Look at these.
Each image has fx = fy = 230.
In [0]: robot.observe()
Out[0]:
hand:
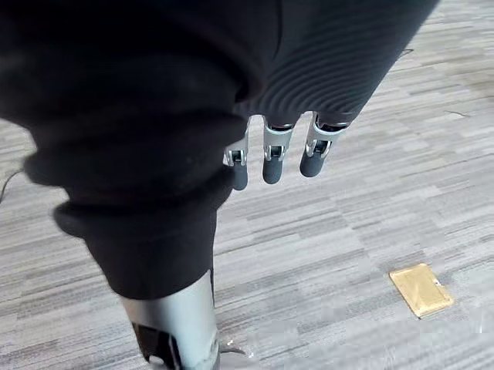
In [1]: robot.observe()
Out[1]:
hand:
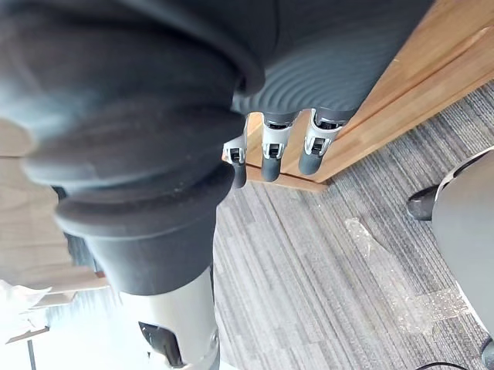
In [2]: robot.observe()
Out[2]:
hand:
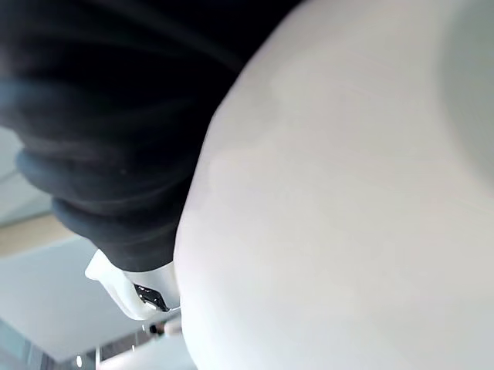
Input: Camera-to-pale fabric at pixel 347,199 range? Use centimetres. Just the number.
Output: 4.7
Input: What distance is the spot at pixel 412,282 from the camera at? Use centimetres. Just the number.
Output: 4.3
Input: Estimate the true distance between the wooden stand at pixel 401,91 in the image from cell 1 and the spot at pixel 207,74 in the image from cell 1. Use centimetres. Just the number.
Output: 30.4
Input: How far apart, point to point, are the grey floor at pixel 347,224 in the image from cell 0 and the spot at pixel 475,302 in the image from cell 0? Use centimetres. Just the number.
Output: 34.1
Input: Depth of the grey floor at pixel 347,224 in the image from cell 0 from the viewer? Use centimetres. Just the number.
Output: 71.1
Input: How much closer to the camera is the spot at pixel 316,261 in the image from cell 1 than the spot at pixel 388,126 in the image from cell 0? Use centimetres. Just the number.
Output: 38.6
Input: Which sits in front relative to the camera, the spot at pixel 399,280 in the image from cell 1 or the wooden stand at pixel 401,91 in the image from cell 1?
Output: wooden stand at pixel 401,91 in the image from cell 1
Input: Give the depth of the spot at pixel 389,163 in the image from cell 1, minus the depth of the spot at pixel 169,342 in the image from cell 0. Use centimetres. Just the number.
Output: 45.5
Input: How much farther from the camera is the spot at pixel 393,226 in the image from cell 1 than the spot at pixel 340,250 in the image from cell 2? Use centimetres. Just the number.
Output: 46.5
